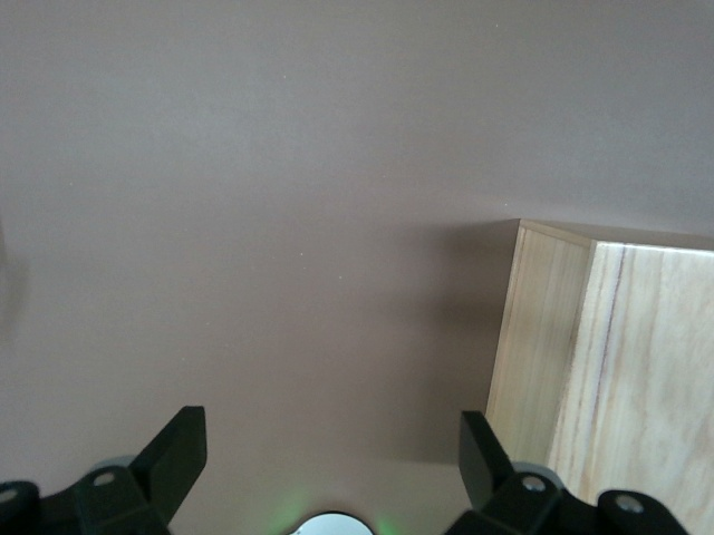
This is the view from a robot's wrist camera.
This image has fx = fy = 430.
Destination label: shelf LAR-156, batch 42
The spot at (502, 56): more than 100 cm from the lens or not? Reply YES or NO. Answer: NO
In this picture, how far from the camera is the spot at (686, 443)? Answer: 46.2 cm
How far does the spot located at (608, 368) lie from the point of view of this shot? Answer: 44.4 cm
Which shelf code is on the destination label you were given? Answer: The shelf code is LAR-156.
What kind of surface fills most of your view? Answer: A plain, smooth greyish surface
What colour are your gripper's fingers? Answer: Black
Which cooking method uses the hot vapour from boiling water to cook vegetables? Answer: Steaming
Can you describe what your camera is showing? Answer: A pale wooden box-like object stands at the right against a plain greyish surface, with two black gripper fingers and a rounded white object at the bottom edge.
